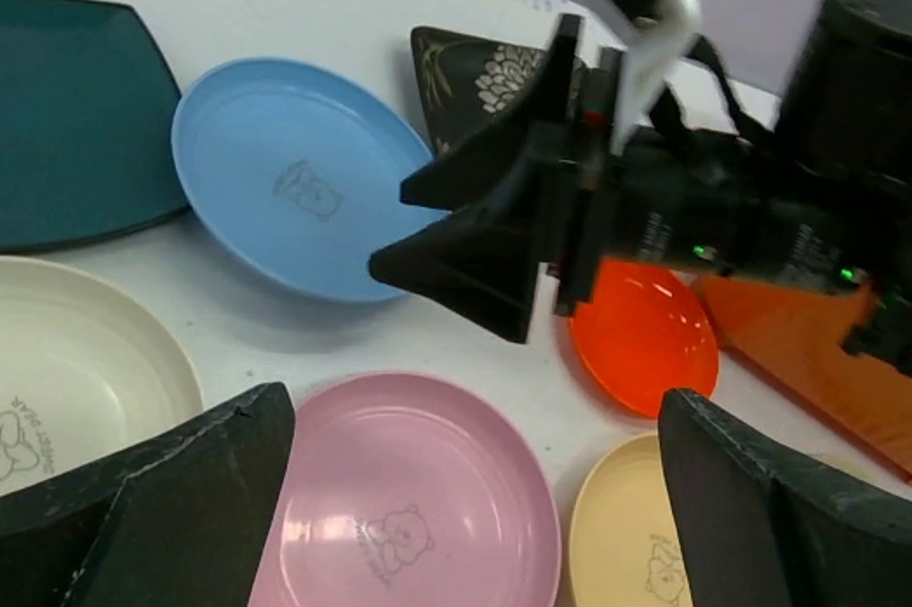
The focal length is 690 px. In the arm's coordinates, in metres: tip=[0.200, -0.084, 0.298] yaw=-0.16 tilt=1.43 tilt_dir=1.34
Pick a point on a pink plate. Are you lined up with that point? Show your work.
Pink plate: pixel (402, 597)
Where the gripper would land if lowered vertically: (244, 588)
Error right in the image ≈ 0.091 m
Error up in the image ≈ 0.002 m
Image right, in the arm's axes = (cos(yaw), sin(yaw)) = (cos(-0.16), sin(-0.16)) = (0.987, -0.159)
Image up, in the arm's axes = (-sin(yaw), cos(yaw)) = (0.159, 0.987)
Move = error right × image right + error up × image up = 0.091 × (0.987, -0.159) + 0.002 × (0.159, 0.987) = (0.090, -0.012) m
Target = tip + move = (0.200, -0.084) + (0.090, -0.012) = (0.290, -0.096) m
Length of the move = √(0.090² + (-0.012)²) = 0.091 m
Lined up (within 0.02 m)? 0.091 ≥ 0.02, so no
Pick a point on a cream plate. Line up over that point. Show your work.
Cream plate: pixel (70, 374)
Where the gripper would land if lowered vertically: (244, 588)
Error right in the image ≈ -0.113 m
Error up in the image ≈ 0.102 m
Image right, in the arm's axes = (cos(yaw), sin(yaw)) = (cos(-0.16), sin(-0.16)) = (0.987, -0.159)
Image up, in the arm's axes = (-sin(yaw), cos(yaw)) = (0.159, 0.987)
Move = error right × image right + error up × image up = -0.113 × (0.987, -0.159) + 0.102 × (0.159, 0.987) = (-0.095, 0.119) m
Target = tip + move = (0.200, -0.084) + (-0.095, 0.119) = (0.105, 0.035) m
Length of the move = √((-0.095)² + 0.119²) = 0.152 m
Lined up to begin with (within 0.02 m)? 0.152 ≥ 0.02, so no
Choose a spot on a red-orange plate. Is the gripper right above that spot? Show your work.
Red-orange plate: pixel (643, 336)
Where the gripper would land if lowered vertically: (244, 588)
Error right in the image ≈ 0.280 m
Error up in the image ≈ 0.220 m
Image right, in the arm's axes = (cos(yaw), sin(yaw)) = (cos(-0.16), sin(-0.16)) = (0.987, -0.159)
Image up, in the arm's axes = (-sin(yaw), cos(yaw)) = (0.159, 0.987)
Move = error right × image right + error up × image up = 0.280 × (0.987, -0.159) + 0.220 × (0.159, 0.987) = (0.311, 0.173) m
Target = tip + move = (0.200, -0.084) + (0.311, 0.173) = (0.511, 0.089) m
Length of the move = √(0.311² + 0.173²) = 0.356 m
Lined up (within 0.02 m)? 0.356 ≥ 0.02, so no
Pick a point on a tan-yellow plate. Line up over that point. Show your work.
Tan-yellow plate: pixel (632, 595)
Where the gripper would land if lowered vertically: (244, 588)
Error right in the image ≈ 0.257 m
Error up in the image ≈ 0.015 m
Image right, in the arm's axes = (cos(yaw), sin(yaw)) = (cos(-0.16), sin(-0.16)) = (0.987, -0.159)
Image up, in the arm's axes = (-sin(yaw), cos(yaw)) = (0.159, 0.987)
Move = error right × image right + error up × image up = 0.257 × (0.987, -0.159) + 0.015 × (0.159, 0.987) = (0.256, -0.026) m
Target = tip + move = (0.200, -0.084) + (0.256, -0.026) = (0.456, -0.110) m
Length of the move = √(0.256² + (-0.026)²) = 0.257 m
Lined up to begin with (within 0.02 m)? 0.257 ≥ 0.02, so no
